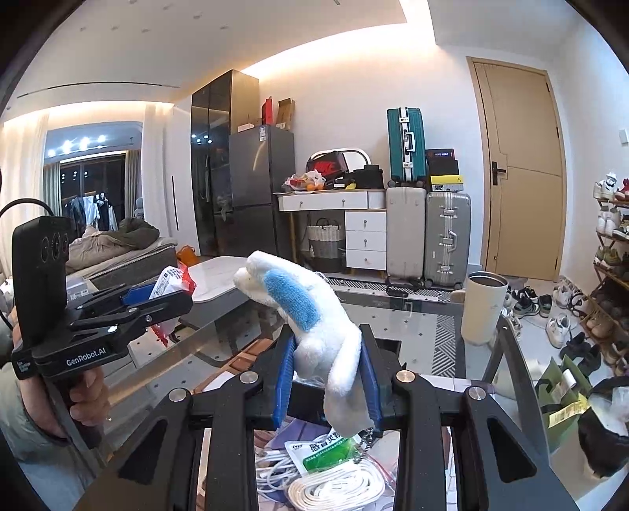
Which is farther out, the surface at (339, 129) or the surface at (462, 402)?
The surface at (339, 129).

For this photo, is the surface at (238, 82) or the surface at (418, 311) closer to the camera?
The surface at (418, 311).

Give me the range from the camera to the surface at (230, 203).
2.450m.

